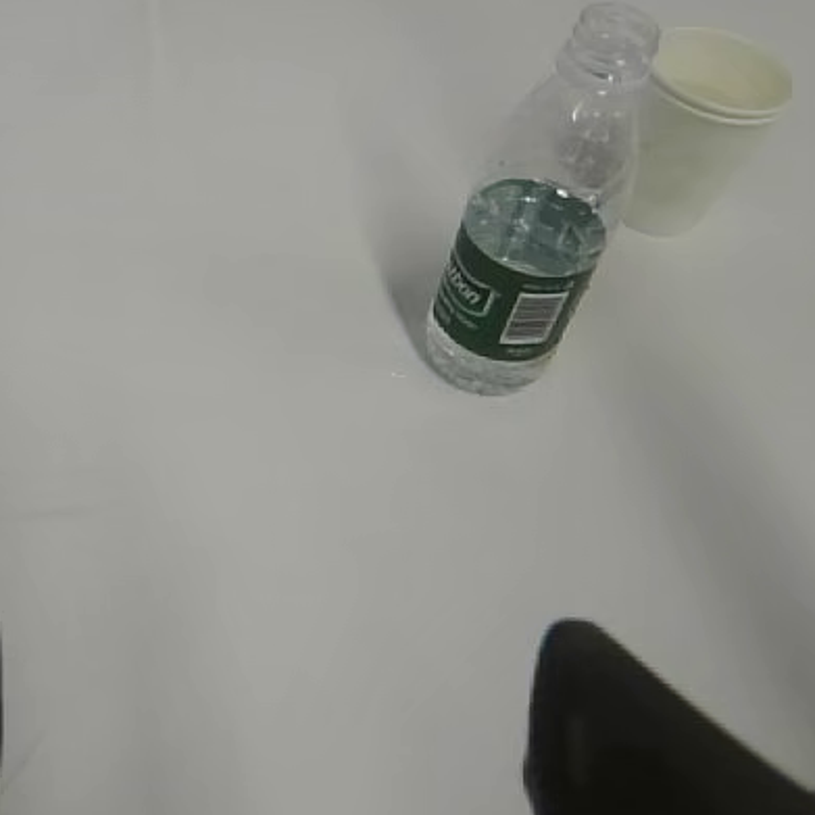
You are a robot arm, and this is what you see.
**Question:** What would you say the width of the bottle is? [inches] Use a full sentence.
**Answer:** The physical width of the bottle comes out to 2.1 inches.

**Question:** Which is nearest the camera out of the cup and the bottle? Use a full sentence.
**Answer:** Of the cup and the bottle, nearest the camera position is the bottle.

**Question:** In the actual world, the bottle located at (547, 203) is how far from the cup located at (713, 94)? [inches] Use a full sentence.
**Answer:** distance from the bottle located at (547, 203) to the cup located at (713, 94) is roughly 7.4 inches

